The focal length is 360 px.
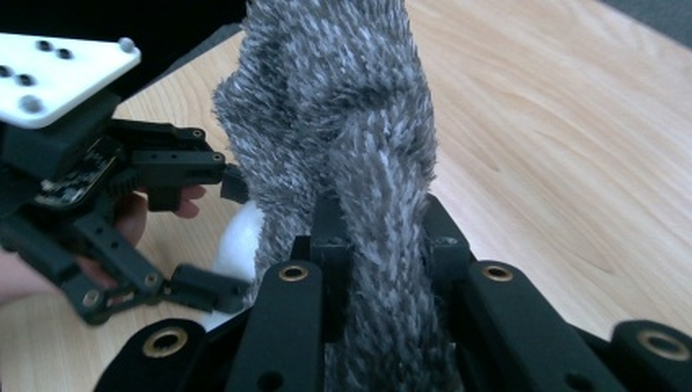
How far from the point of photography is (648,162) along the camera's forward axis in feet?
0.83

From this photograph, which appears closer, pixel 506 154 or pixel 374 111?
pixel 374 111

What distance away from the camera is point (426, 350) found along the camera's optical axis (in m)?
0.07

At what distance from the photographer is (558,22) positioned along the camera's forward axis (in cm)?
32.1

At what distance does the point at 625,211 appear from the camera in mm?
241

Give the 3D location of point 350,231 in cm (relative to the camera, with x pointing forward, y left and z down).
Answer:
(8.2, -0.1, 0.8)

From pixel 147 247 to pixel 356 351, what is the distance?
0.28 meters

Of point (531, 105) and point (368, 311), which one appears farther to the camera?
point (531, 105)

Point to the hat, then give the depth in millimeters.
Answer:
[343, 123], 91 millimeters

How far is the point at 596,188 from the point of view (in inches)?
9.90

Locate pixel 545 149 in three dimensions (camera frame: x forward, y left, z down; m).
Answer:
(0.271, -0.154, -0.035)

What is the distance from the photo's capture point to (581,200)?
250mm

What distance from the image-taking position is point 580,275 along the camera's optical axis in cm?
23.0

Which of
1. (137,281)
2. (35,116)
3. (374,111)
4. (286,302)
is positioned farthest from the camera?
(137,281)

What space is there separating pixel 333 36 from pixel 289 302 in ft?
0.21

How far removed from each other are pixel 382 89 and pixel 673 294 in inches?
9.71

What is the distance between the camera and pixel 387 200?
0.08m

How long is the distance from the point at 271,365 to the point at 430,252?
0.133 feet
